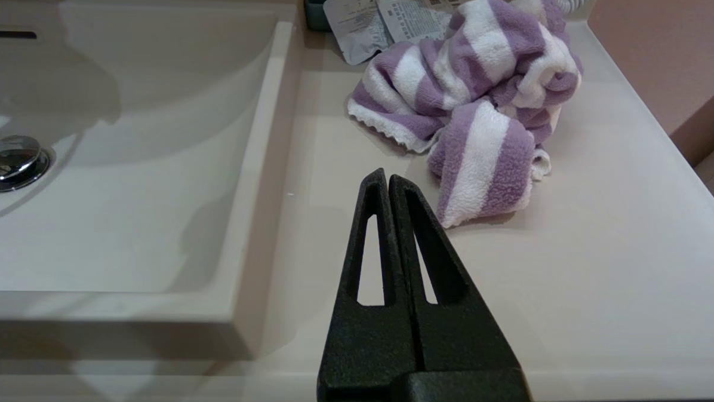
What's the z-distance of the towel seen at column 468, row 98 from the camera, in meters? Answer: About 0.300 meters from the camera.
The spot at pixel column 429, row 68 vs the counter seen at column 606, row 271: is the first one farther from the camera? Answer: yes
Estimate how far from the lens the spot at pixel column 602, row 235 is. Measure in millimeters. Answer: Its depth is about 292 millimeters.
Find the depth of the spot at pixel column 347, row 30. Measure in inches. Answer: Roughly 16.2 inches from the viewpoint.
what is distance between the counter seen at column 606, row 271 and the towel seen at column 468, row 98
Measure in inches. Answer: Around 6.4 inches.
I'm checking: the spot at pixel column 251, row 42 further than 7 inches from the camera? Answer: yes
